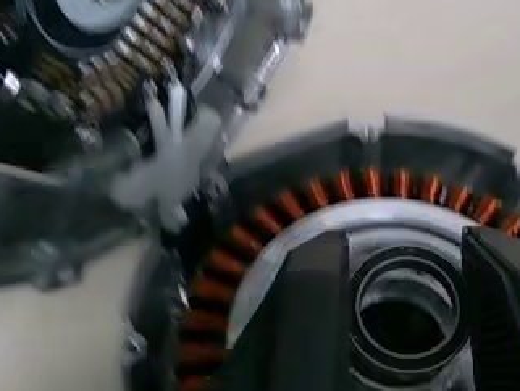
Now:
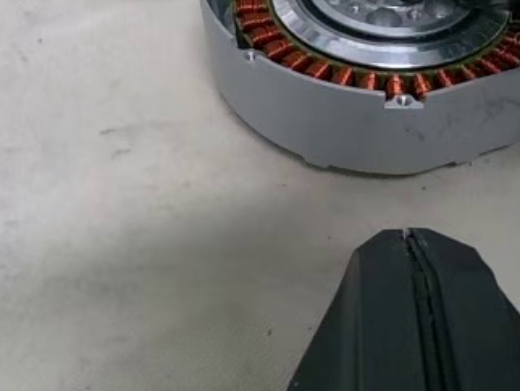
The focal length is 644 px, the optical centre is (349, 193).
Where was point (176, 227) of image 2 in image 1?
out of view
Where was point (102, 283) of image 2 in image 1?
out of view
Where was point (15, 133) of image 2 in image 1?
out of view
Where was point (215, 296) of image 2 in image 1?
out of view
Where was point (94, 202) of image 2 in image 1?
out of view
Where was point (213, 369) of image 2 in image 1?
out of view
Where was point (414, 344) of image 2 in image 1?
on the gripper
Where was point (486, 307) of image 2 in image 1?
on the gripper
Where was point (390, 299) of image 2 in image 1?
on the gripper
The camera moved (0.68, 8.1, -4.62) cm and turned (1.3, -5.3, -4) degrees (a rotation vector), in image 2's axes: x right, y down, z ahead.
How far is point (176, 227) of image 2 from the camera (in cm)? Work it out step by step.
Match in image 1: out of view, so can't triangulate
Depth ≈ 13.8 cm
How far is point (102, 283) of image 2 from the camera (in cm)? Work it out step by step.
Match in image 1: out of view, so can't triangulate
Depth ≈ 12.9 cm
